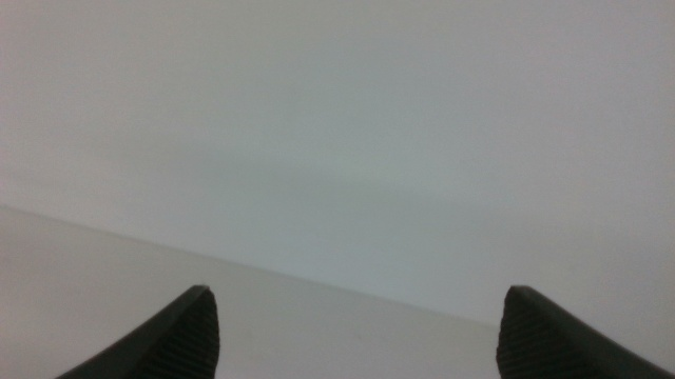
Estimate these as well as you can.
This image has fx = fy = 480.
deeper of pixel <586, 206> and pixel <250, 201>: pixel <250, 201>
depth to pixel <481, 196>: 591 mm
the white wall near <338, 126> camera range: 597 mm
